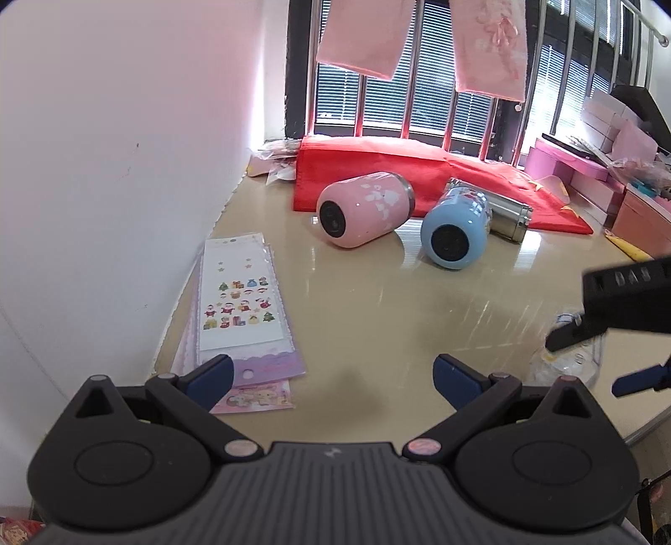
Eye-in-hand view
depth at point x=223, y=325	269 millimeters
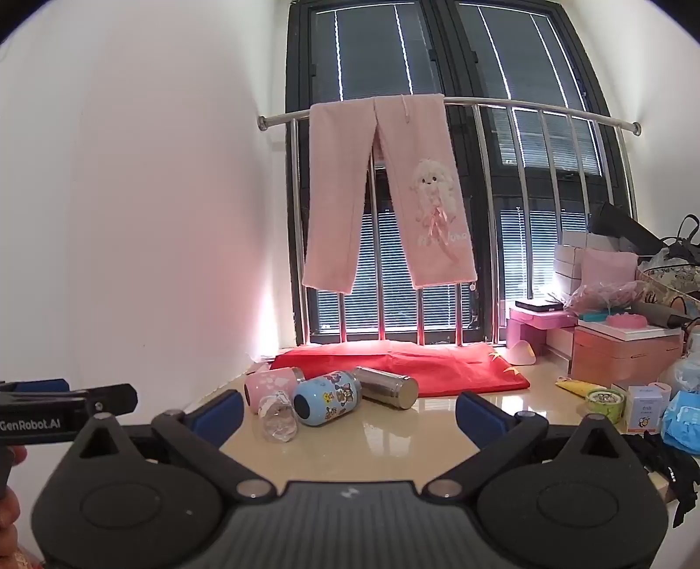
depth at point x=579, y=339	602 millimeters
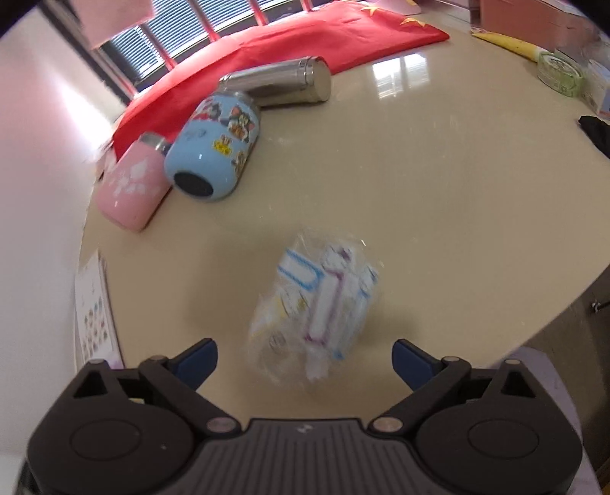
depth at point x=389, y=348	192 millimeters
